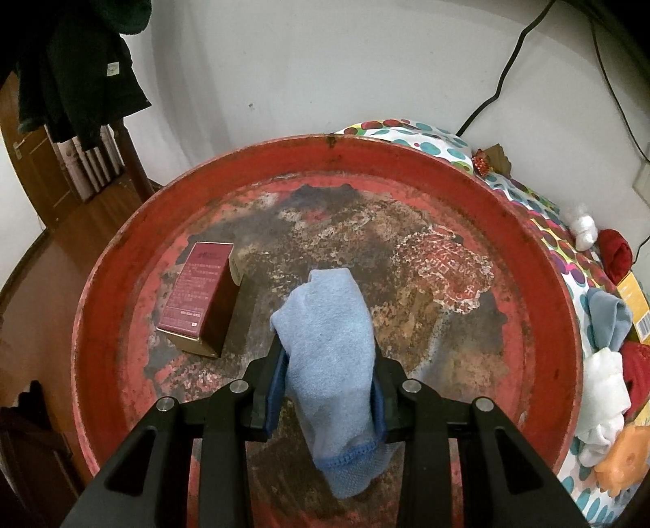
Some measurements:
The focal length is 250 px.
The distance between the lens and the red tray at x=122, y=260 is 0.141 meters.
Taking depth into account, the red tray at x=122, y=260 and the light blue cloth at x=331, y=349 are 0.165 meters apart.
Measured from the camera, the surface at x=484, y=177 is 0.246 meters away.
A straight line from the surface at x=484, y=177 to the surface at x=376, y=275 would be 0.221 meters long.
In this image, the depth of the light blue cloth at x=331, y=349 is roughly 0.090 meters.
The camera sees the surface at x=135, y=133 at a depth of 0.956 meters.
